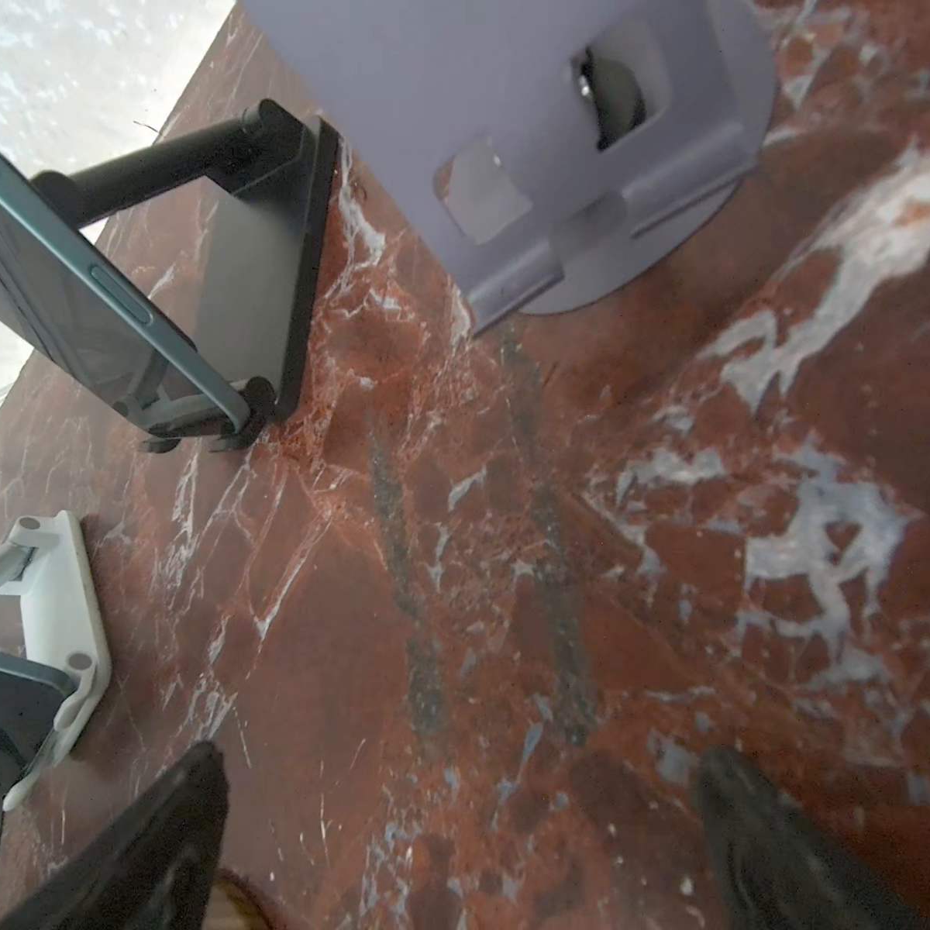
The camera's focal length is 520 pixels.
Which side edge, left or right, would the black stand at (261,258) leave the frame through if it took the shortest horizontal path out?
a: left
b: right
a
To back away from the white stand at (52,613), should the gripper move toward the left or right side of the image?
a: left
b: right
b
